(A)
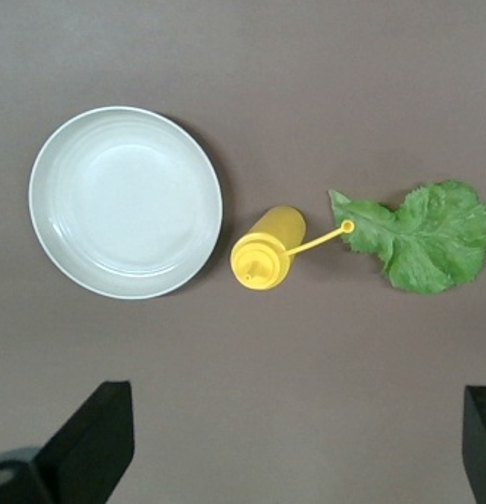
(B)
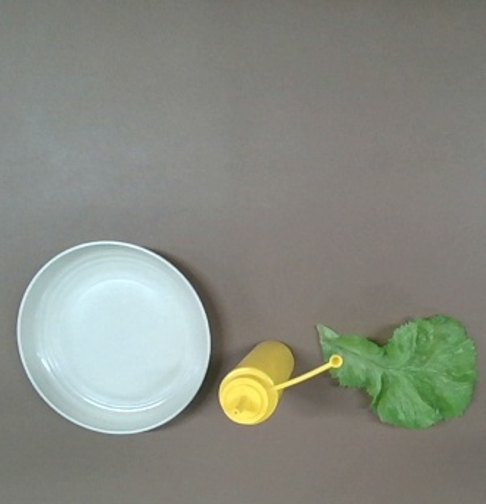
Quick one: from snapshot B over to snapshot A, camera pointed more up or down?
down
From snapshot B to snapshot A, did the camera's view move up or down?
down
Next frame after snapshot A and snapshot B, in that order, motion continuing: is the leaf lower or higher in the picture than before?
lower
